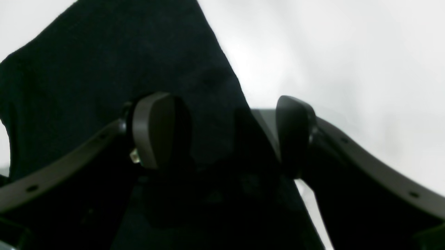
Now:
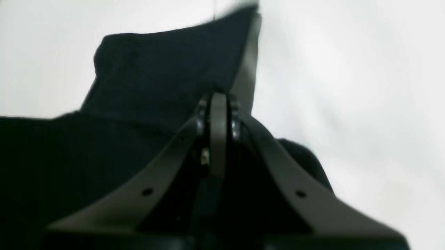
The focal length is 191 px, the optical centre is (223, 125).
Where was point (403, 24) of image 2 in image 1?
[427, 60]
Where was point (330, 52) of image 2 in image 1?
[328, 93]
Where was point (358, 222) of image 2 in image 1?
on the gripper
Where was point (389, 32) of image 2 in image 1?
[408, 69]
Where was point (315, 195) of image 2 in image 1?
on the gripper
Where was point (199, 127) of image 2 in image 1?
on the gripper
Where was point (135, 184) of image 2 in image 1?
on the gripper
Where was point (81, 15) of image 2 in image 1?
out of view
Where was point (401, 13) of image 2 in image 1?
[428, 43]
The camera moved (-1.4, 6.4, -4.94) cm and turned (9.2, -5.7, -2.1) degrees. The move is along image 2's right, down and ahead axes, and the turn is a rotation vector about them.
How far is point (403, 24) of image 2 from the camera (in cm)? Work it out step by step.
Match in image 1: (427, 60)
Lens distortion: too large to triangulate
Estimated depth: about 14.9 cm
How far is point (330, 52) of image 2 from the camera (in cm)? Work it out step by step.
Match in image 1: (328, 93)
Lens distortion: small
With the camera's turn undone = (328, 93) rotated by (-9.2, 5.7, 2.1) degrees = (353, 127)
Shift in y = 127 - 52 = 75 px
Pixels from centre = 127 - 125 = 2 px
Depth = (focal length * move down - pixels from centre * move ahead) / shift = (191 * 6.4 - 2 * (-4.94)) / 75 = (1222.4 - (-9.88)) / 75 = 1232.28 / 75 = 16.4 cm
